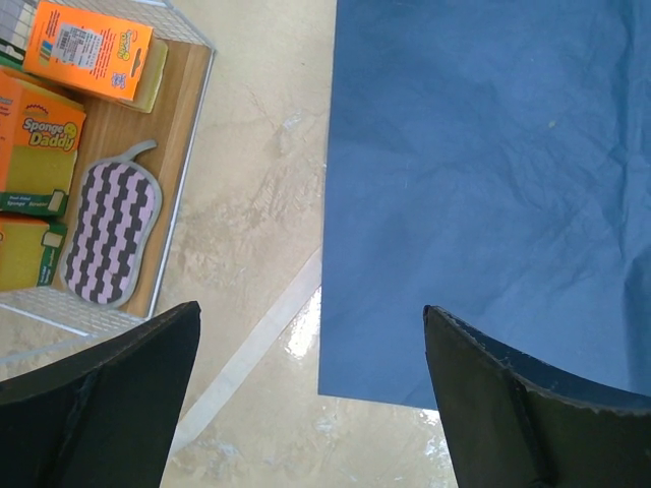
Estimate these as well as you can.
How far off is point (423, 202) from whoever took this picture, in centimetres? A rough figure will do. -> About 38 centimetres.
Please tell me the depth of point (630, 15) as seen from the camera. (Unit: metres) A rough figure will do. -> I'd say 0.35 metres.
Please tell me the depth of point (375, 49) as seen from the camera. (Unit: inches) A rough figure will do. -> The depth is 15 inches.
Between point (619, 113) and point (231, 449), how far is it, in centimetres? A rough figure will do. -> 49 centimetres or so.
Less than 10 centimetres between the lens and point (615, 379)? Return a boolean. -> False
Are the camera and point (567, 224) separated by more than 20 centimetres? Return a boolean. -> True
